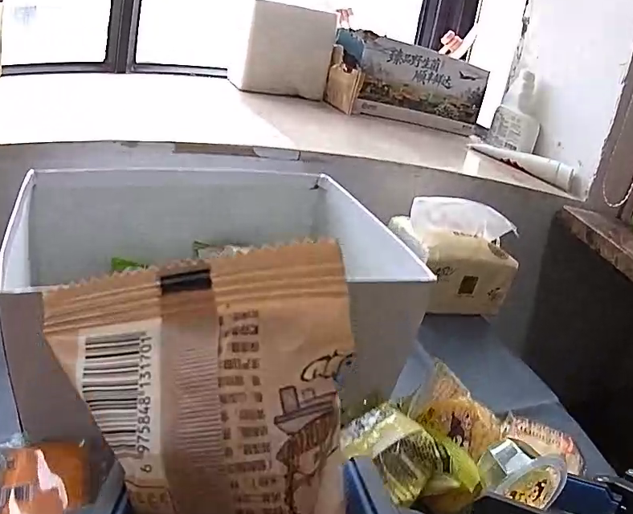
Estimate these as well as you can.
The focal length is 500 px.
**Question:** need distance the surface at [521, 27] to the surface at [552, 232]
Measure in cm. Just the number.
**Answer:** 44.9

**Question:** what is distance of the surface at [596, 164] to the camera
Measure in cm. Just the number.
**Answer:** 76.4

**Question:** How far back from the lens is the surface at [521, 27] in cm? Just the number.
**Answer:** 89.2

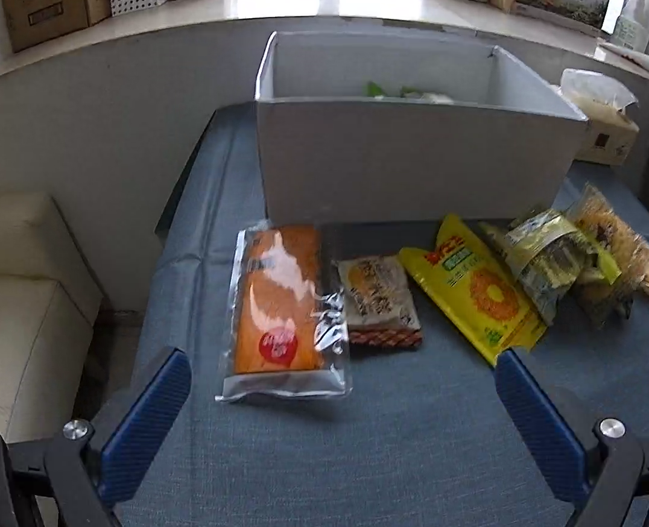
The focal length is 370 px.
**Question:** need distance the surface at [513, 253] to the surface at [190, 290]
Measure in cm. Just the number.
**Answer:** 25.2

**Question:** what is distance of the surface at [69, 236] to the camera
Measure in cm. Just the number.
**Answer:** 65.6

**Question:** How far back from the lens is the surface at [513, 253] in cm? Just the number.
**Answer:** 25.8

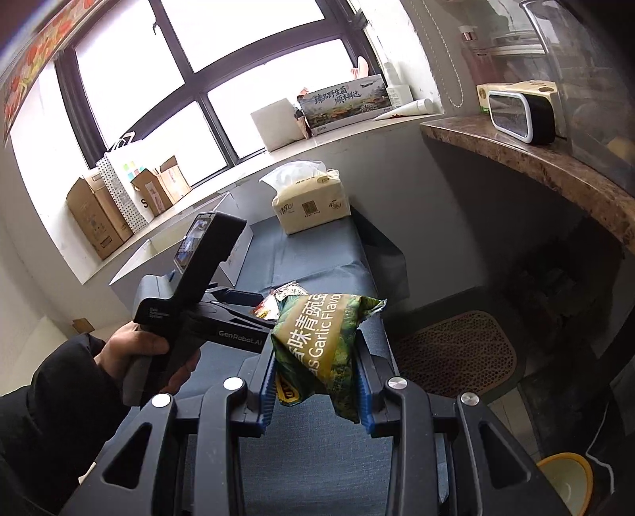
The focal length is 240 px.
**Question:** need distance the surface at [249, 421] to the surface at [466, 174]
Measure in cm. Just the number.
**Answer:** 70.2

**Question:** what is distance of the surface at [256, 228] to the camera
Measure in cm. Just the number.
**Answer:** 58.2

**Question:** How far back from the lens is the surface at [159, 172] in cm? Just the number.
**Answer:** 98.7

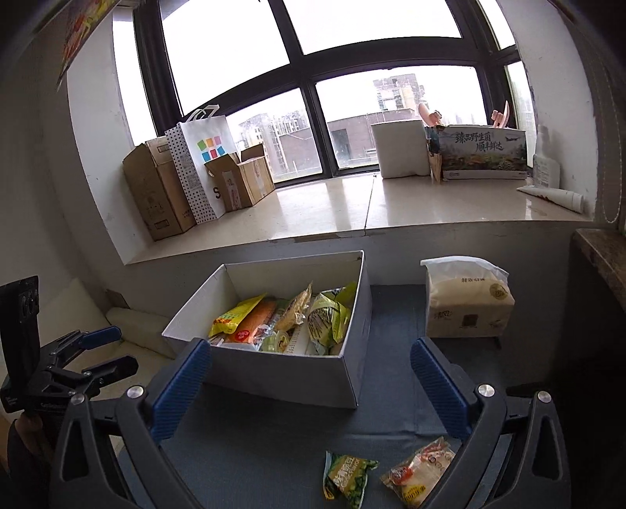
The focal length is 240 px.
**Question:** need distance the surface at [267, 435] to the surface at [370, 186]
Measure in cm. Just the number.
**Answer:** 65.8

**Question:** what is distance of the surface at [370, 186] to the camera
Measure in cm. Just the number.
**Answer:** 66.2

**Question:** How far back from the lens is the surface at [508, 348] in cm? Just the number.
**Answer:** 26.1

